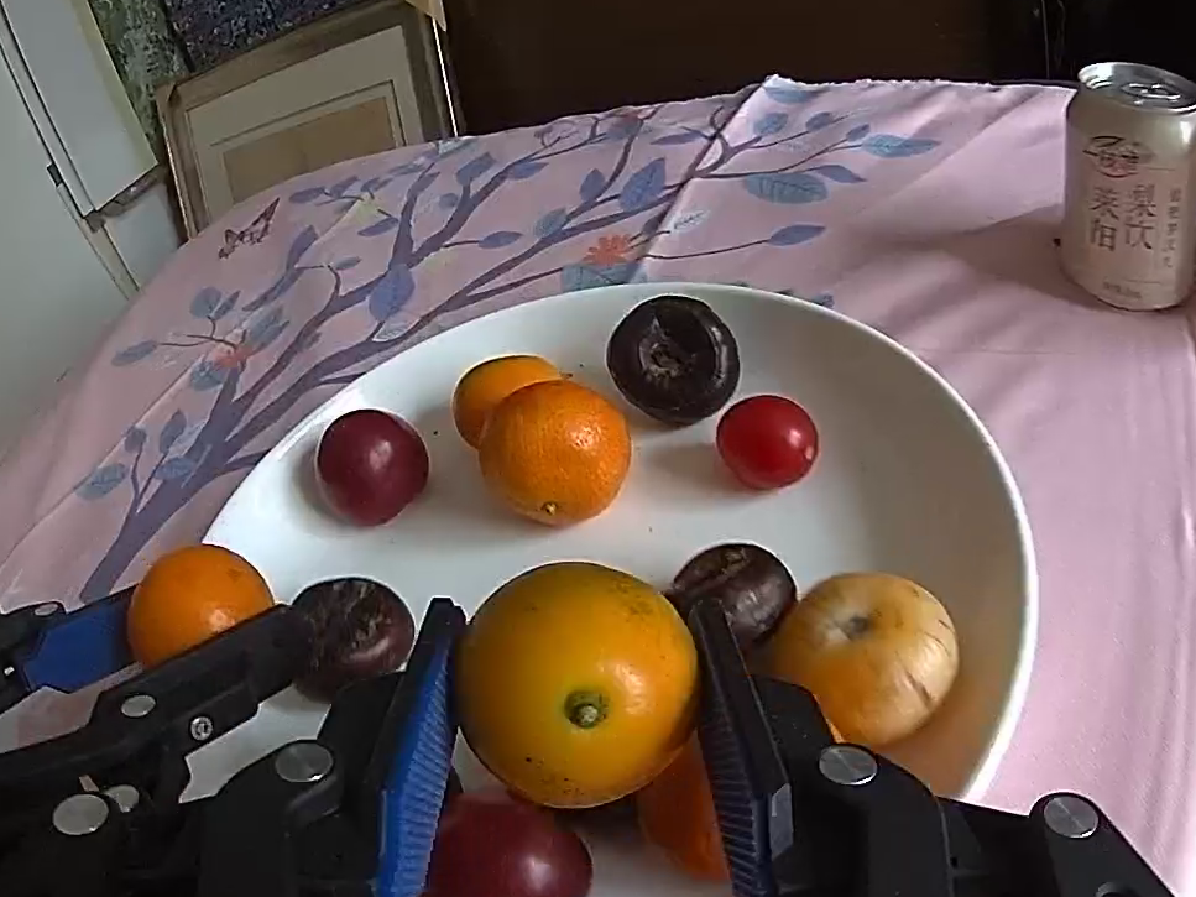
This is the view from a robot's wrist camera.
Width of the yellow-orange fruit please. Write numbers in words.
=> Three centimetres.
